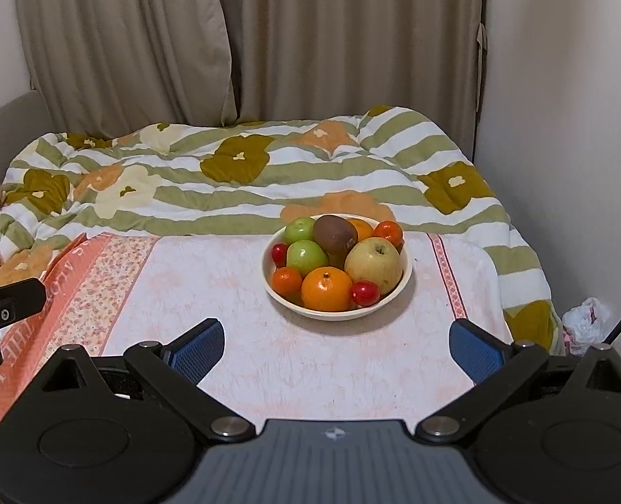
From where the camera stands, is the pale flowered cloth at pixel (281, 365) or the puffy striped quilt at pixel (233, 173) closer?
the pale flowered cloth
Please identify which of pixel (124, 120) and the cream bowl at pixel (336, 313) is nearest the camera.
the cream bowl at pixel (336, 313)
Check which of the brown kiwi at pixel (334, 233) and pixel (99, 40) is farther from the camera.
pixel (99, 40)
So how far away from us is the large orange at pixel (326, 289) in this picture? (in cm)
around 40.1cm
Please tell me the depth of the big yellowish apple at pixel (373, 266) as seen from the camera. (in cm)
around 41.2cm
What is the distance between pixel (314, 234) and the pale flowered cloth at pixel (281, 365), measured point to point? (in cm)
around 17.2cm
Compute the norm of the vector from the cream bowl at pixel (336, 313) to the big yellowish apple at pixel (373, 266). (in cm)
around 7.0cm
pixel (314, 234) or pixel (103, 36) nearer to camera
pixel (314, 234)
